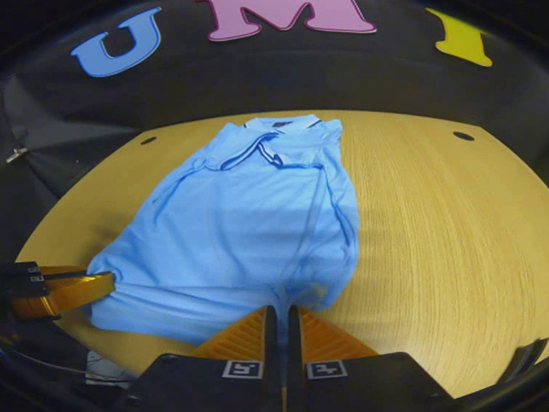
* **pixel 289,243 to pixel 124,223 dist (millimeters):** 282
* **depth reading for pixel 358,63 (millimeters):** 471
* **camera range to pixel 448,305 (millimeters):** 155
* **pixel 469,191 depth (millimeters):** 272
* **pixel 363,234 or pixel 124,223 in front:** pixel 363,234
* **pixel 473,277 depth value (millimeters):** 169
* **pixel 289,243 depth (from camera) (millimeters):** 246
